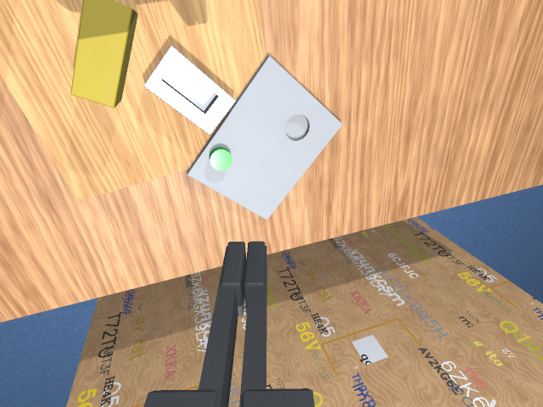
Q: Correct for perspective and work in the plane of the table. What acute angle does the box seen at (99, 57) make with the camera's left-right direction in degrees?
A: 68
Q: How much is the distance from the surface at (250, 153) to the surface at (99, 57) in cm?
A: 15.7
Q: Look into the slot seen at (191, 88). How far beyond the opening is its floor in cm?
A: 1.6
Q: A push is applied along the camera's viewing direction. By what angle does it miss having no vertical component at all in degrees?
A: 58
